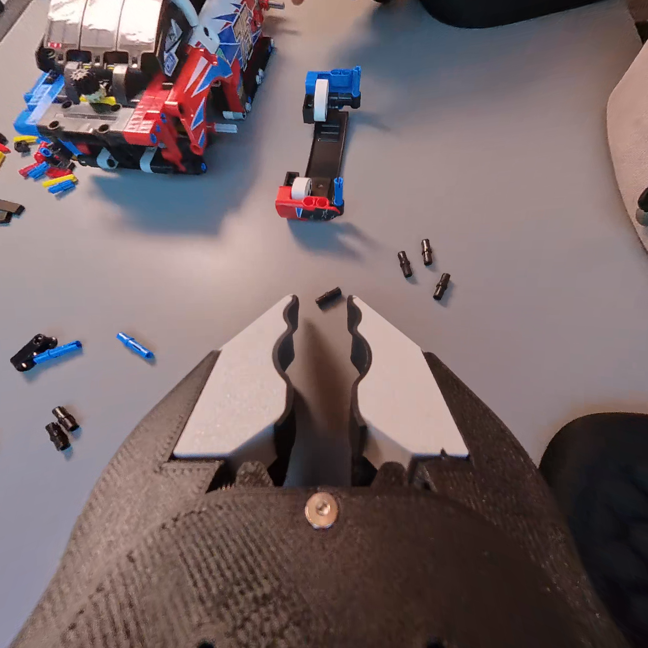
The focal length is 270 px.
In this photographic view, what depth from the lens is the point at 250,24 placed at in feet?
0.71

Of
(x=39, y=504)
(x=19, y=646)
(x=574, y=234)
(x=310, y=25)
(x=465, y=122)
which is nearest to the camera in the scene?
(x=19, y=646)

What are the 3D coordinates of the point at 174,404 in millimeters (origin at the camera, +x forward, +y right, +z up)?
(75, -41, -22)

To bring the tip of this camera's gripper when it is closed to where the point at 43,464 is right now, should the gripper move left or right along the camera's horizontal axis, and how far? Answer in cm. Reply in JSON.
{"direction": "left", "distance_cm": 14.8}

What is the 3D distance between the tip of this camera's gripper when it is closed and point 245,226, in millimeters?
81

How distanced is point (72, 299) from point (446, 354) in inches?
9.18

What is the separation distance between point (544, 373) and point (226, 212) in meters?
0.22

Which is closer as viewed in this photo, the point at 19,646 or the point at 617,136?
the point at 19,646

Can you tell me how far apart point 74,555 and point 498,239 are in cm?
21.6

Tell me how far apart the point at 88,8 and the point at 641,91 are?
0.34 meters

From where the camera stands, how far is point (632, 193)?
169 mm

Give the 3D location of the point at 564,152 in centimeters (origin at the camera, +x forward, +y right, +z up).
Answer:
(18.6, 16.5, 11.7)

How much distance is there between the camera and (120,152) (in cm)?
18.6

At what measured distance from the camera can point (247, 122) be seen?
0.709ft

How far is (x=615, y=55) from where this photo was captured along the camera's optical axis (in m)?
0.21

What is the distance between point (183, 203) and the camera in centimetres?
19.4

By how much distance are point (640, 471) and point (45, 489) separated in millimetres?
275

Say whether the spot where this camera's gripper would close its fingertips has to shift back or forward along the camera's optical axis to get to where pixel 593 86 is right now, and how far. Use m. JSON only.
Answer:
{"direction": "forward", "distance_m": 0.051}

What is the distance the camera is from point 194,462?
6.2 centimetres

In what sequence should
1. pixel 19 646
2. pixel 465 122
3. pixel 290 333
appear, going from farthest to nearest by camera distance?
1. pixel 465 122
2. pixel 290 333
3. pixel 19 646

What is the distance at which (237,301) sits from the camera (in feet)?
0.55

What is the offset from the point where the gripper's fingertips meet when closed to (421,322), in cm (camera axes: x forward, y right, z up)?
(0.3, 5.6, -1.3)

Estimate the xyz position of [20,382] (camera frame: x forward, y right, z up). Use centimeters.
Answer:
(15.9, -17.8, -3.4)

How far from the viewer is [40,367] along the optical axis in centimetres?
16.1

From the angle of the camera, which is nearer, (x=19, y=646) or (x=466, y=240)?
(x=19, y=646)

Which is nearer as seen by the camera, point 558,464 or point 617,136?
point 558,464

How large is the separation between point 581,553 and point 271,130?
0.30 m
